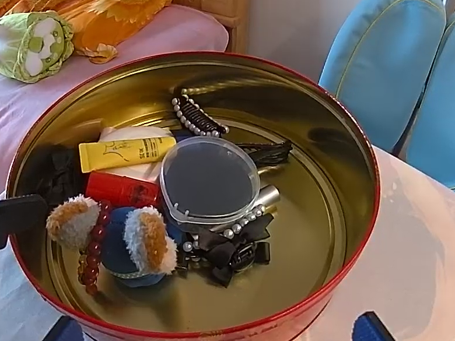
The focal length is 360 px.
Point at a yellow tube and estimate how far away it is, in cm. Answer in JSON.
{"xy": [98, 156], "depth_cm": 26.2}
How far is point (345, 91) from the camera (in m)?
0.66
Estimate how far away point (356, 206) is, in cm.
26.9
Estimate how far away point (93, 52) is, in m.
0.85
